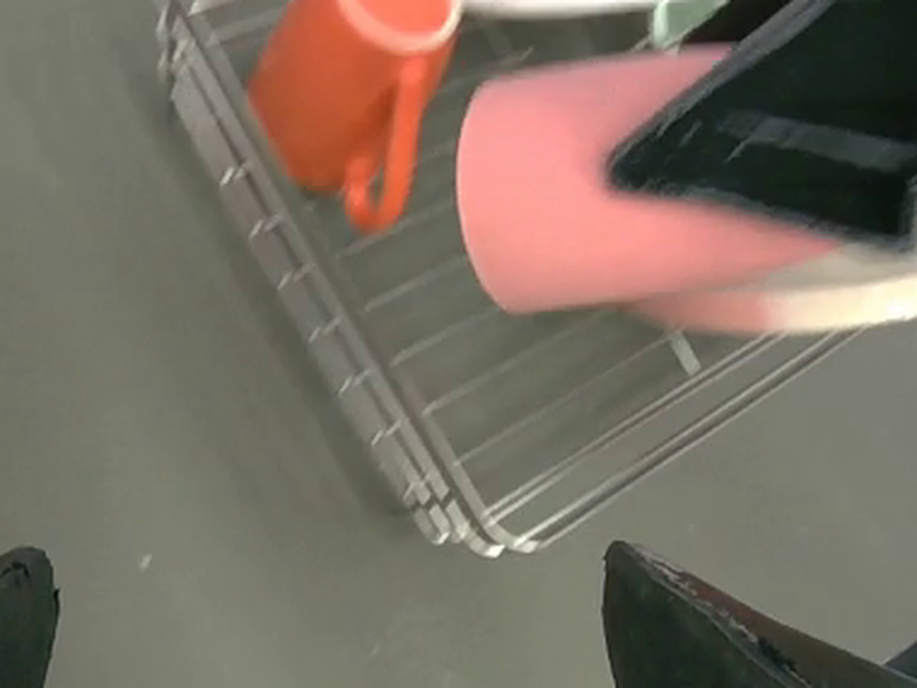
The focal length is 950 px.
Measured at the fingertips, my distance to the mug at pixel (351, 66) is 0.308 m.
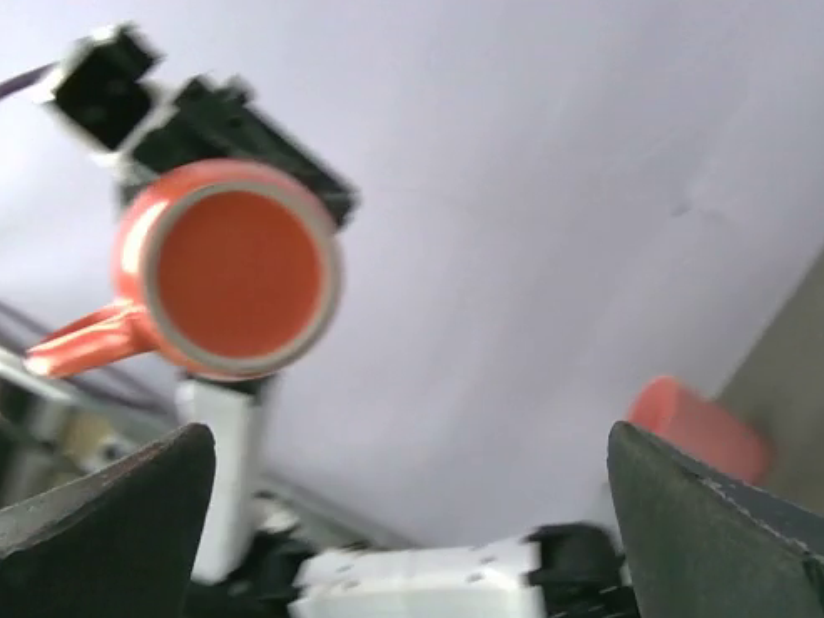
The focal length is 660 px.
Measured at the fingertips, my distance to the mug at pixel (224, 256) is 0.081 m.
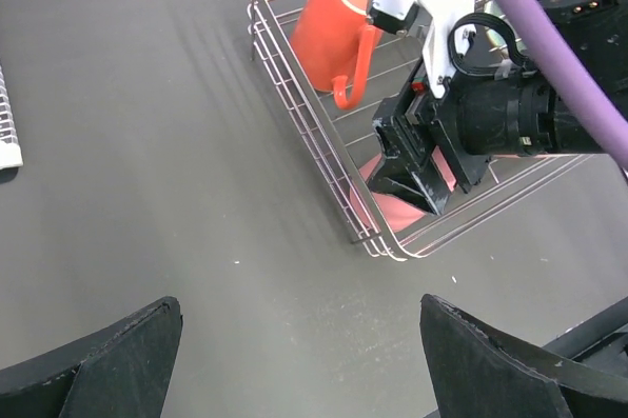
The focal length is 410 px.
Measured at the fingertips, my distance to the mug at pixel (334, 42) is 0.312 m.
